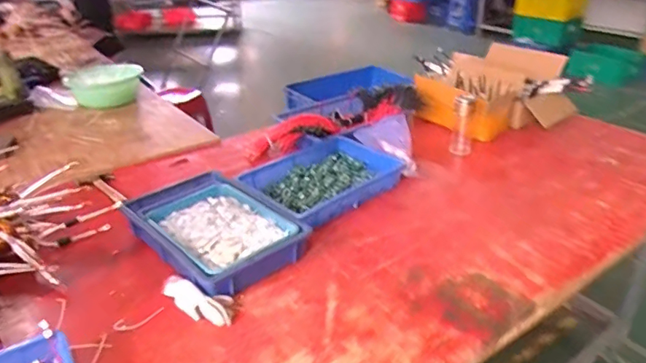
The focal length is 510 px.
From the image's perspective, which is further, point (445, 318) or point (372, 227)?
point (372, 227)

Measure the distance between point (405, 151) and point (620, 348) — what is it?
1.101 m

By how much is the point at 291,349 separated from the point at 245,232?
34.3cm

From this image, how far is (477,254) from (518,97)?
87.3 centimetres

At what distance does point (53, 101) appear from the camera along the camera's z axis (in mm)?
2080

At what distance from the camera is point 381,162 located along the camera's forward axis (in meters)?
1.579

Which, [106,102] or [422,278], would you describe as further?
[106,102]

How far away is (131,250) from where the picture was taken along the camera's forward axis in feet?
4.149

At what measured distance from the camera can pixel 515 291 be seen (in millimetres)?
1122

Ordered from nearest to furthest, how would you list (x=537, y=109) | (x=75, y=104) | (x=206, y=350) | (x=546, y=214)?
1. (x=206, y=350)
2. (x=546, y=214)
3. (x=537, y=109)
4. (x=75, y=104)

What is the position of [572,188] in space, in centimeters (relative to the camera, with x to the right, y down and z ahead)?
(75.9, 2.1, 155.7)

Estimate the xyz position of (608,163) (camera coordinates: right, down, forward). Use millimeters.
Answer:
(914, -57, 1641)

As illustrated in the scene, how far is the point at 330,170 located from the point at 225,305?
24.60 inches

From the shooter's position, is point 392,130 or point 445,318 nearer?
point 445,318

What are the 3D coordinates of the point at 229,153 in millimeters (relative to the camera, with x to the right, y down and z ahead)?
(-329, -99, 1801)

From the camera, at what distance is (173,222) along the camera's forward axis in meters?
1.275

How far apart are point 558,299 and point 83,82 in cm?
194.9

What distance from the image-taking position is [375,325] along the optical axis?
1.036 meters

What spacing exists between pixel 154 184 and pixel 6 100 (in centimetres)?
85.5

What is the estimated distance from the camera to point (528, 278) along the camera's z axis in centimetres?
115.9

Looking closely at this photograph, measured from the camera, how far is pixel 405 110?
189.5 centimetres

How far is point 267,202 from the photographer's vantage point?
1.397m

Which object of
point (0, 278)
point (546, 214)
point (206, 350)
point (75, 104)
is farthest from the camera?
point (75, 104)
